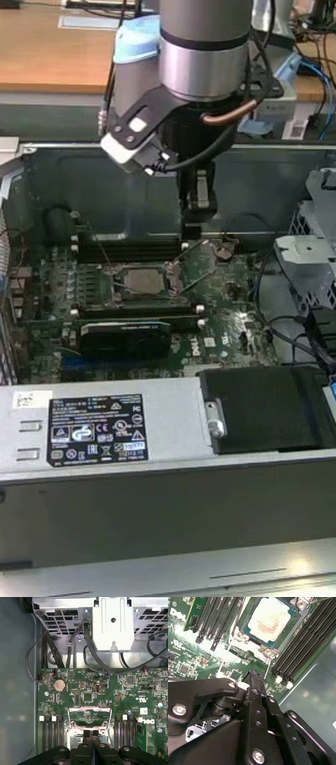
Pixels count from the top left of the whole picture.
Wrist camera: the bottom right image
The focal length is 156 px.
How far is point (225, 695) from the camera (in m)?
0.106
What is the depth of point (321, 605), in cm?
18.9
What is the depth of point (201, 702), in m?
0.093
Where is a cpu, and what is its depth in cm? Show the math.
Location: (270, 622)
Edges: (254, 610), (284, 628)
Size in pixels = sqrt((284 - 254)^2 + (628 - 610)^2) = 35 px
Physical size ≈ 4.4 cm
Depth = focal length * physical size / size in pixels = 156 * 4.4 / 35 = 19.6 cm
